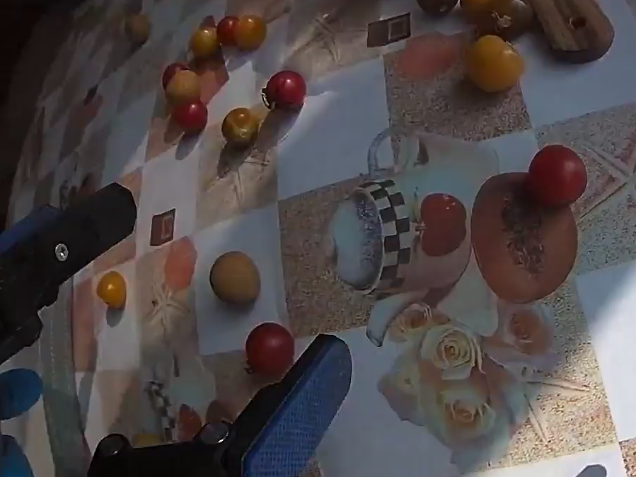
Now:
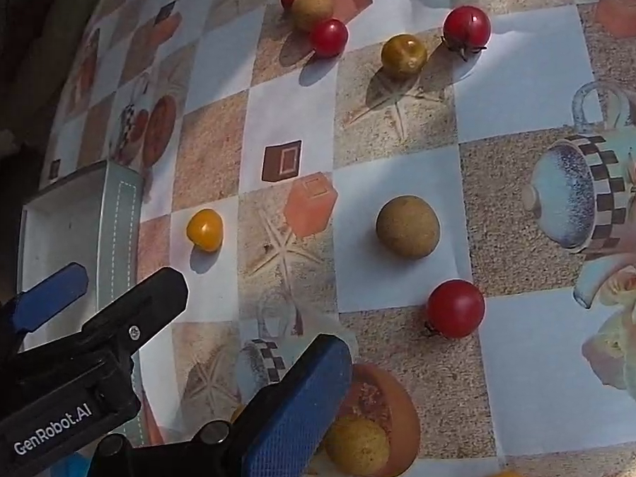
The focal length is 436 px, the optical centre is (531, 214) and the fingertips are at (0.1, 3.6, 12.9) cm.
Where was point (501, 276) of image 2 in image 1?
[308, 318]
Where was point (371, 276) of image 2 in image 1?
[219, 323]
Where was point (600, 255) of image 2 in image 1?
[388, 294]
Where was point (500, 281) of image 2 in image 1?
[308, 323]
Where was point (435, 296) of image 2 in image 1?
[250, 339]
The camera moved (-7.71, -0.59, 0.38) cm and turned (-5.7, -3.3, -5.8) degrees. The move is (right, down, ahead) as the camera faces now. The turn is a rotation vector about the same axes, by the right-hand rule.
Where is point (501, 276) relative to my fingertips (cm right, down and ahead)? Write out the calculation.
Same point in image 1: (308, 318)
Lens distortion: too large to triangulate
Depth ~ 17.1 cm
Right of the camera = (x - centre x) * depth / focal length = (501 - 531) * 17.1 / 436 = -1.2 cm
Down from the camera = (y - centre y) * depth / focal length = (276 - 214) * 17.1 / 436 = 2.4 cm
Offset = (right, down, depth) - fingertips = (-1.2, 2.4, 17.1) - (0.1, 3.6, 12.9) = (-1.3, -1.2, 4.2) cm
Would the fingertips close on that exact spot? no
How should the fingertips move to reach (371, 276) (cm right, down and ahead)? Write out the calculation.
Same point in image 1: (219, 323)
Lens distortion: too large to triangulate
Depth ~ 17.7 cm
Right of the camera ~ -6.9 cm
Down from the camera ~ 2.6 cm
Offset = (right, down, depth) - fingertips = (-6.9, 2.6, 17.7) - (0.1, 3.6, 12.9) = (-7.0, -1.0, 4.8) cm
Would the fingertips close on that exact spot? no
